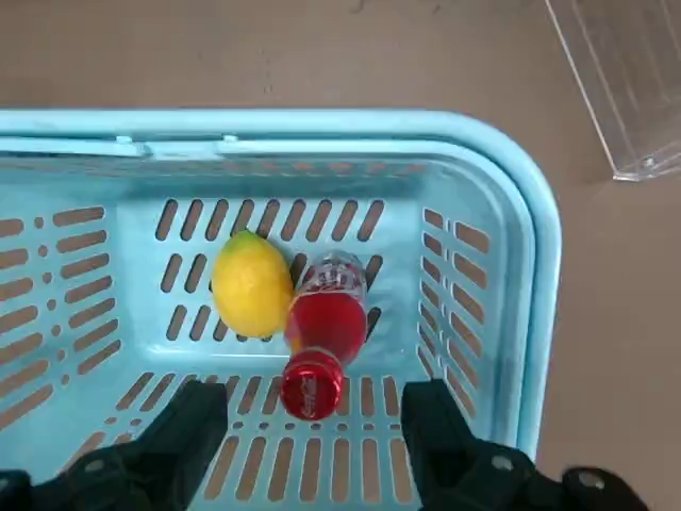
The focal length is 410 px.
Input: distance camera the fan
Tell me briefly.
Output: I'd need a view that shows the fan, and this one doesn't.
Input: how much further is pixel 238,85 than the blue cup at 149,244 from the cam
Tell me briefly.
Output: The camera can't see the blue cup from here.
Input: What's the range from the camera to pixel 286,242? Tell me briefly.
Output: Close to 35.5 cm.
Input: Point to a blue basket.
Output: 532,266
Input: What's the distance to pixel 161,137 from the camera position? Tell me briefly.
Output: Its depth is about 17.2 cm.
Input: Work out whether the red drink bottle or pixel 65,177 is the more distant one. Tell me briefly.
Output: Probably pixel 65,177.
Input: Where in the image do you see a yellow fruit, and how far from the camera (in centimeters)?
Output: 252,284, 30.7 cm
